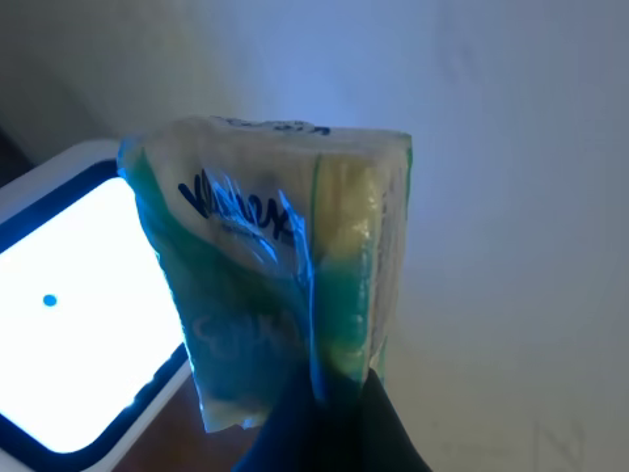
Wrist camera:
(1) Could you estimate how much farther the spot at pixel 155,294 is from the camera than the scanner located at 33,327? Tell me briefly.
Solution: Just about 3.1cm.
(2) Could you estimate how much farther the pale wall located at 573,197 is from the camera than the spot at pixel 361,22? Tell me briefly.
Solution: Just about 2.3cm.
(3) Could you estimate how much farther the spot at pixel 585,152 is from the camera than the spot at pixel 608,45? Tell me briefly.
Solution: Just about 2.3cm.
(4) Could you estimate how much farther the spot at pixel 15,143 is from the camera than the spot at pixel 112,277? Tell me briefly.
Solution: Just about 6.4cm.
